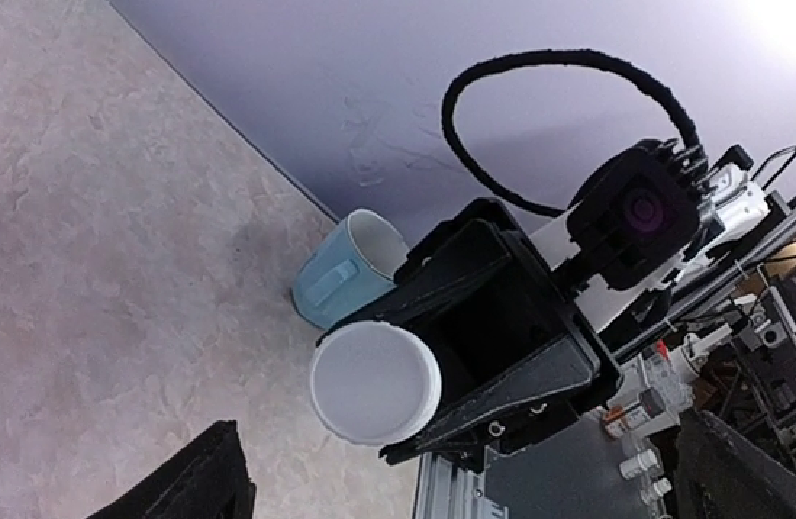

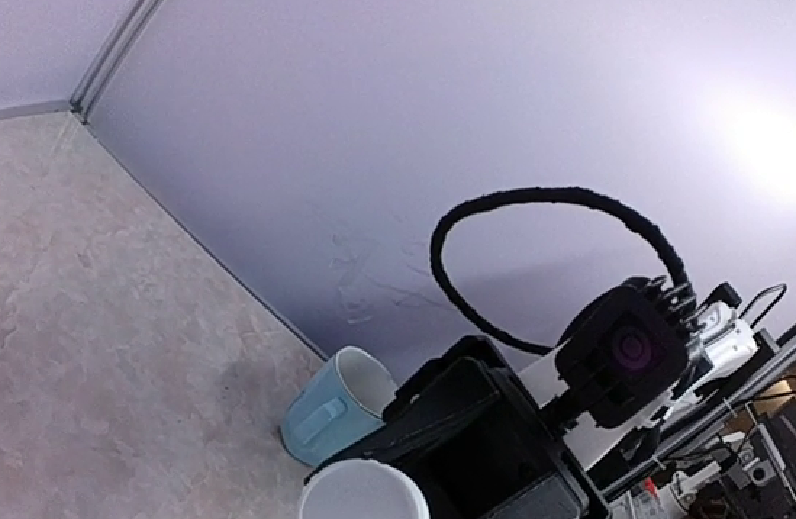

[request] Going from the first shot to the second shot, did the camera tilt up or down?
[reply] up
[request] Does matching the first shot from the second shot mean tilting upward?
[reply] no
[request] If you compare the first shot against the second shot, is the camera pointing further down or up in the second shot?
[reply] up
